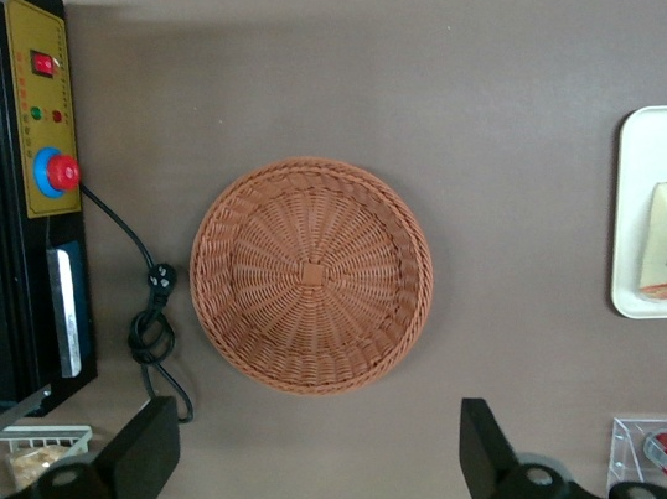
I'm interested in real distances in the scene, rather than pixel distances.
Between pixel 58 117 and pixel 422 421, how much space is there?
60.0 centimetres

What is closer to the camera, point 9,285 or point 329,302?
point 9,285

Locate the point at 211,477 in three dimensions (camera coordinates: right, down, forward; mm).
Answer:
(-175, 329, 700)

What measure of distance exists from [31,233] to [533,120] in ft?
1.945

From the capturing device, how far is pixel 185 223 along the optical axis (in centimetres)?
63.8

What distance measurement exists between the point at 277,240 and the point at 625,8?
0.503 metres

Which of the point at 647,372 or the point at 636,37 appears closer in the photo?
the point at 636,37

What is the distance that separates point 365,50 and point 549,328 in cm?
42.8

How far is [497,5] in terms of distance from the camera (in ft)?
1.838

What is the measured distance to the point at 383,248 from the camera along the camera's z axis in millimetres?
605

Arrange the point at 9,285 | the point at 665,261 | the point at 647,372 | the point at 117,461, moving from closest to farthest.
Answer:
the point at 117,461 < the point at 9,285 < the point at 665,261 < the point at 647,372

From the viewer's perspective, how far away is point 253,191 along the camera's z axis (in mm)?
582

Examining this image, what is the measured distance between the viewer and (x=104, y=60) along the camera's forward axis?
61.2 centimetres

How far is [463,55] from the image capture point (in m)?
0.573

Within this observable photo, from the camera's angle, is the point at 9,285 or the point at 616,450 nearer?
the point at 9,285

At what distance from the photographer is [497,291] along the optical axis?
0.617 meters

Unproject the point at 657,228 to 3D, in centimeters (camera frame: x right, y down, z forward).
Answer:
(40.2, -2.6, 57.2)

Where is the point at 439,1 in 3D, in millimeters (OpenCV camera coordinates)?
(127, -296, 565)

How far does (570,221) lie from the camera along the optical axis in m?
0.594

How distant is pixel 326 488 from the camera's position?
687 mm

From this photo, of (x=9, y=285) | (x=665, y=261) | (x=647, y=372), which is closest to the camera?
(x=9, y=285)

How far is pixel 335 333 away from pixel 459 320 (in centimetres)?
16.5

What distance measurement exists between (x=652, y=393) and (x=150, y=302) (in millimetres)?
682
